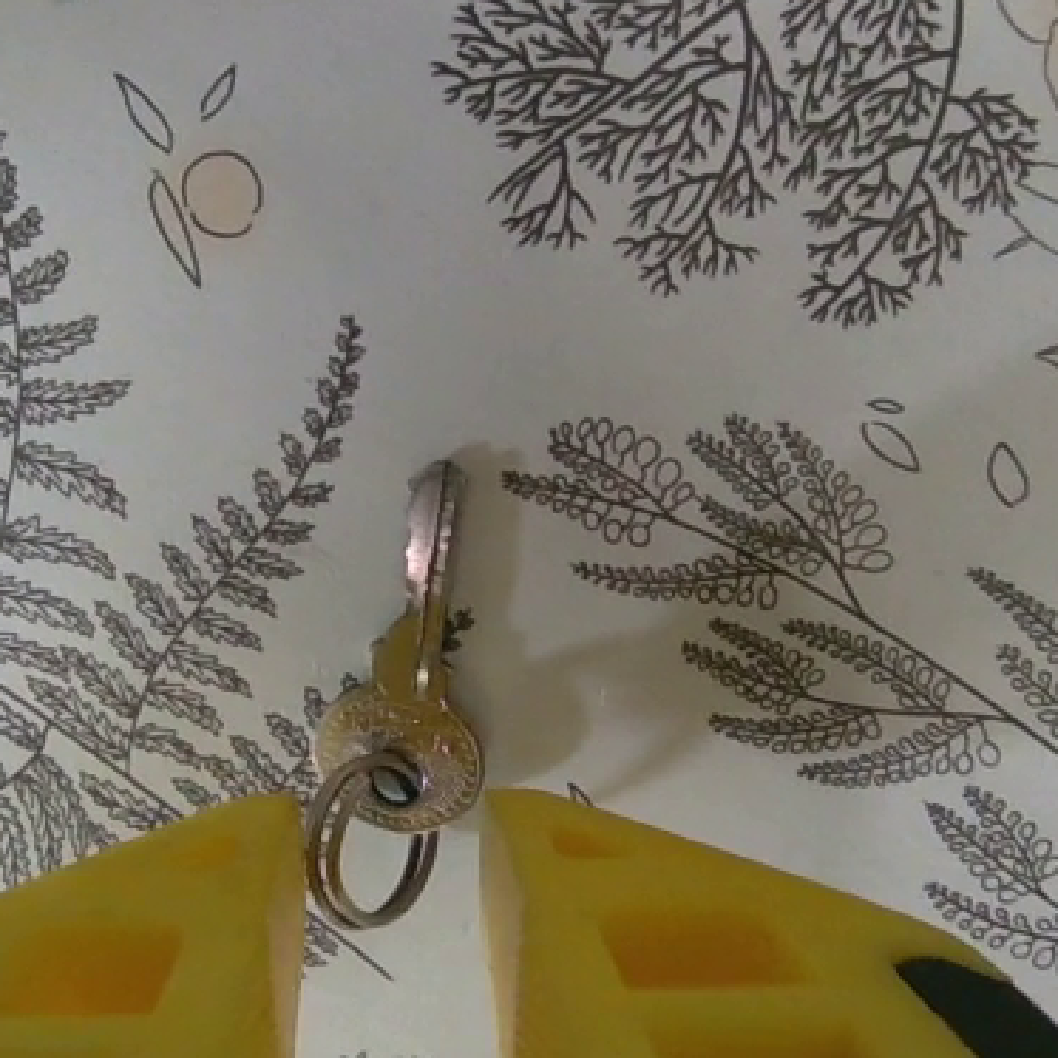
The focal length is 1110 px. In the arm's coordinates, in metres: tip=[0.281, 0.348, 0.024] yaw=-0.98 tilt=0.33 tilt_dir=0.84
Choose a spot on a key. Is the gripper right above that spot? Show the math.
Key: pixel (426, 645)
Where the gripper would land: (400, 798)
Gap right in the picture ≈ 0.003 m
Gap up in the picture ≈ 0.015 m
Picture right, in the arm's axes = (cos(yaw), sin(yaw)) = (cos(-0.98), sin(-0.98)) = (0.557, -0.830)
Picture up, in the arm's axes = (-sin(yaw), cos(yaw)) = (0.830, 0.557)
Move = gap right × picture right + gap up × picture up = 0.003 × (0.557, -0.830) + 0.015 × (0.830, 0.557) = (0.014, 0.006) m
Goal = tip + move = (0.281, 0.348) + (0.014, 0.006) = (0.295, 0.354) m
Length of the move = √(0.014² + 0.006²) = 0.015 m
Lined up (within 0.02 m)? 0.015 < 0.02, so yes
